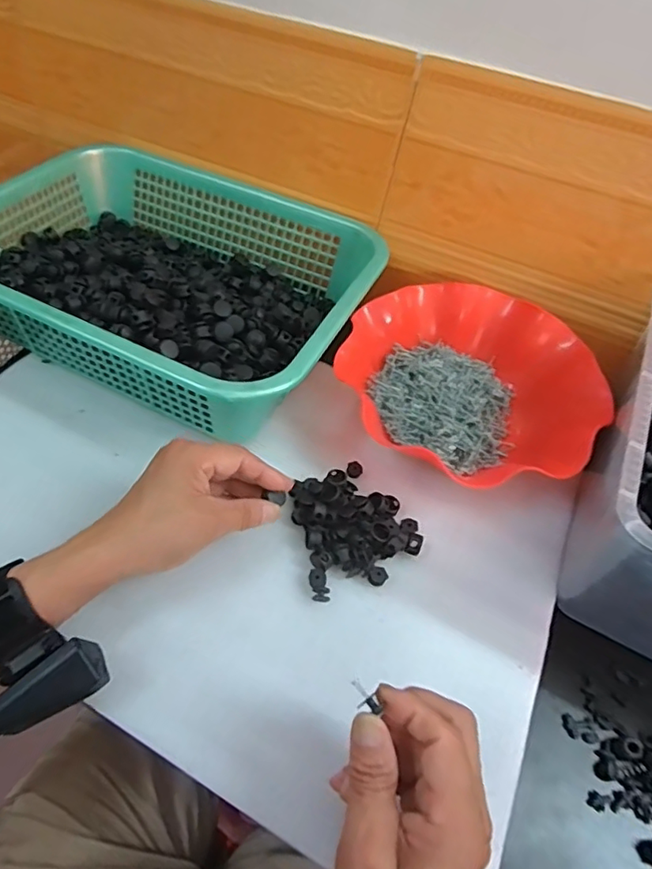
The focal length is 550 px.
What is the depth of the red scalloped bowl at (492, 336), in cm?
50.8
